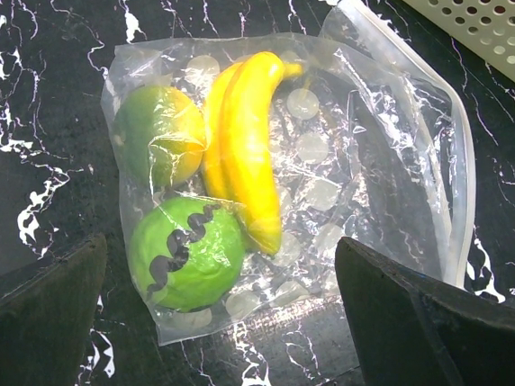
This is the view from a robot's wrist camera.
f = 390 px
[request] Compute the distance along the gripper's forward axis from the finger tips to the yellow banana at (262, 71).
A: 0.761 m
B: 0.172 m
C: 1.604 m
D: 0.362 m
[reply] B
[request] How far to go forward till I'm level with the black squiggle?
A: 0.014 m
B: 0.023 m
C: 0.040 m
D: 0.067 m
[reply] C
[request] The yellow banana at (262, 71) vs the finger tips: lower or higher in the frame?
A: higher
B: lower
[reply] A
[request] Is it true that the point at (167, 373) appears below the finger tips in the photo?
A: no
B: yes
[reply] B
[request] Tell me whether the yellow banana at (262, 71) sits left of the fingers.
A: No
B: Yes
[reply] A
